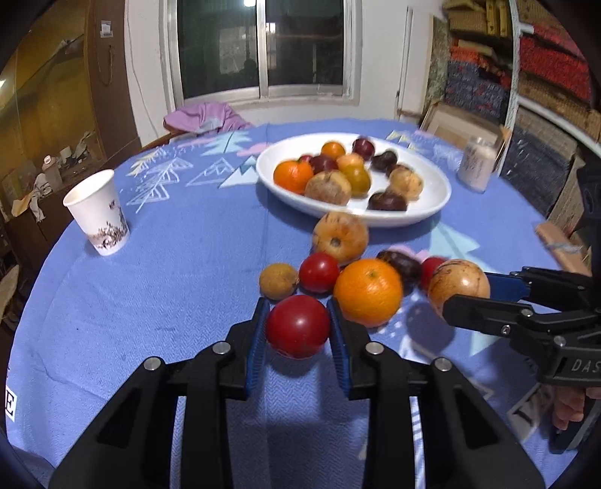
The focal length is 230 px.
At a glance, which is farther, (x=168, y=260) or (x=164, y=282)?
(x=168, y=260)

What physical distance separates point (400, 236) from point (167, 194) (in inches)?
12.64

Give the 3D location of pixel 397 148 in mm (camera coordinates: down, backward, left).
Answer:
(-169, -342, -170)

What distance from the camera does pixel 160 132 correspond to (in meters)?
1.089

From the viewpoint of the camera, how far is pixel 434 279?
0.399ft

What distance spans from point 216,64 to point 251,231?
142.7 centimetres

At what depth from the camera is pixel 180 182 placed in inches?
12.91

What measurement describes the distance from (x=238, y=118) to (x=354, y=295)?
105.1cm

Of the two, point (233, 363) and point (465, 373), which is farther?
point (465, 373)

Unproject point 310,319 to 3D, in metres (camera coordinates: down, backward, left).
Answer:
(0.033, -0.102, -0.006)

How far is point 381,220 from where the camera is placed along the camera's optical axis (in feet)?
0.638

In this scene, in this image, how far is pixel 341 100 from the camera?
47.77 inches

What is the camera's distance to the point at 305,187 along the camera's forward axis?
247 mm

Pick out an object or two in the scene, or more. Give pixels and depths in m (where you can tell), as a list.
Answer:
- paper cup (98, 214): 0.178 m
- jar (476, 170): 0.294 m
- white plate (432, 203)
- blue tablecloth (169, 286): 0.180 m
- red tomato (298, 325): 0.099 m

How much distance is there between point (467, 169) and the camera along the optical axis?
1.010 ft

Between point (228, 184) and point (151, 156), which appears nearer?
point (228, 184)

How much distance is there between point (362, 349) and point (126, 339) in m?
0.176

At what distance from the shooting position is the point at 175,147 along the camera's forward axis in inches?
18.04
